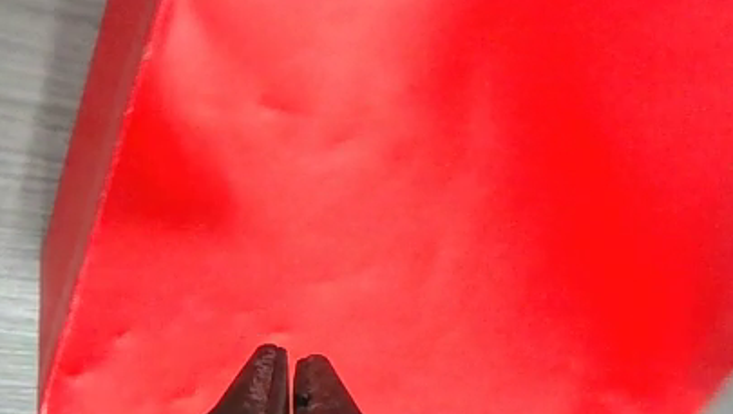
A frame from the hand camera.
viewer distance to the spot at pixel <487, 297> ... 7.7 inches
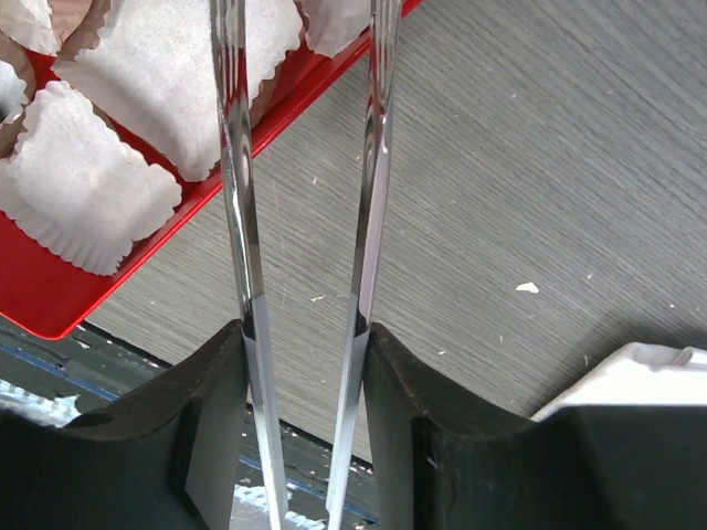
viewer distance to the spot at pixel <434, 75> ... 7.1 inches
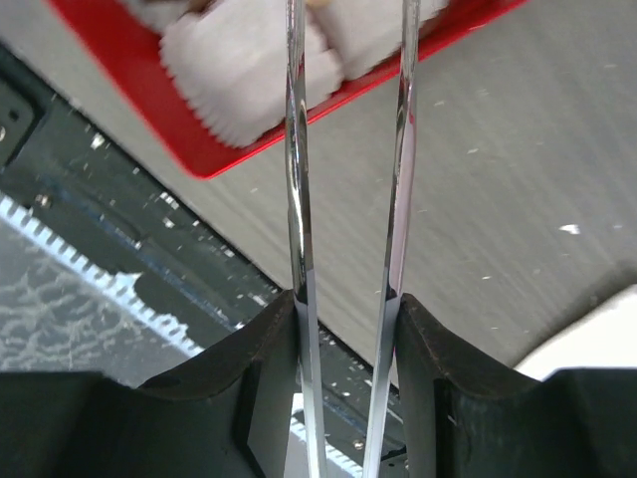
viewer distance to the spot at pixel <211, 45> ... 8.9 inches
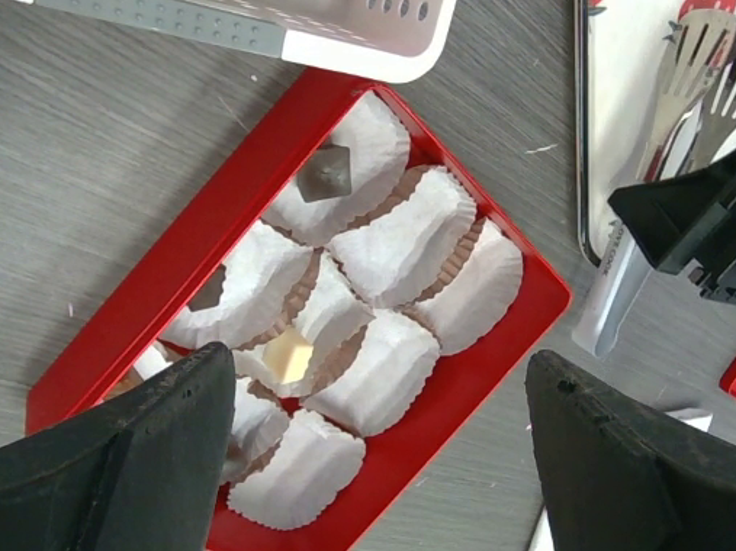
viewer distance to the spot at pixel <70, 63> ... 10.8 inches
